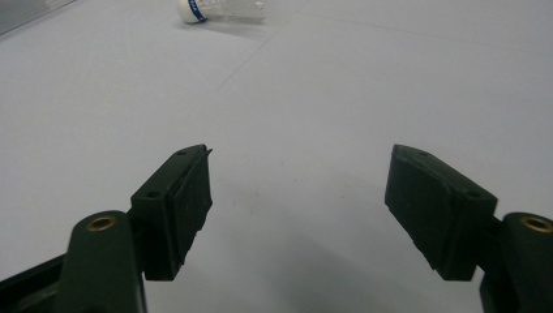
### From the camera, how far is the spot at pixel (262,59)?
The distance between the lens and the spot at pixel (262,59) is 0.24 m.

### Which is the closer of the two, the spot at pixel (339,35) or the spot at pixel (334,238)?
Of the spot at pixel (339,35) and the spot at pixel (334,238), the shallower in depth is the spot at pixel (334,238).

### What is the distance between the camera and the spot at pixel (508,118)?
The range from the camera to the spot at pixel (508,118) is 0.18 m.

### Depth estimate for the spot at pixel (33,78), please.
The camera sees the spot at pixel (33,78) at a depth of 0.26 m.

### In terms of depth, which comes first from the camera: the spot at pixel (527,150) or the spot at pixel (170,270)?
The nearer to the camera, of the spot at pixel (527,150) and the spot at pixel (170,270), is the spot at pixel (170,270).

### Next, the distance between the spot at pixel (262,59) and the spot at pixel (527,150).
Straight-line distance, the spot at pixel (262,59) to the spot at pixel (527,150): 0.19 m.

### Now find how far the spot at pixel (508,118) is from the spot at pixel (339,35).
The straight-line distance between the spot at pixel (339,35) and the spot at pixel (508,118) is 0.15 m.

